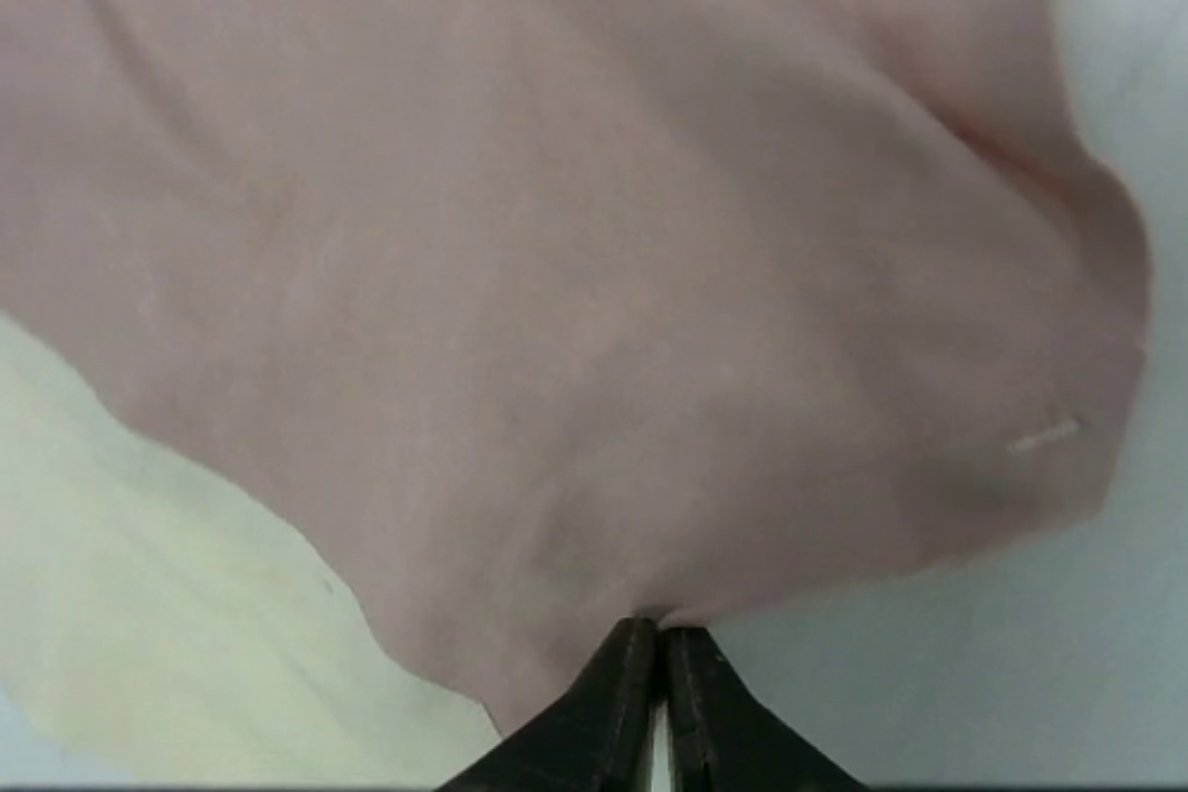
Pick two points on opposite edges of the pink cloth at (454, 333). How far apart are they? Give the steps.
True size ≈ 16.2 cm
Endpoints: (36, 333), (1143, 333)
Size in the image = 1143 − 36 = 1107 px
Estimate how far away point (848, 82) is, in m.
0.109
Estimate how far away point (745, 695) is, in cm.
10.7
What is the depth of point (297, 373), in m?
0.139
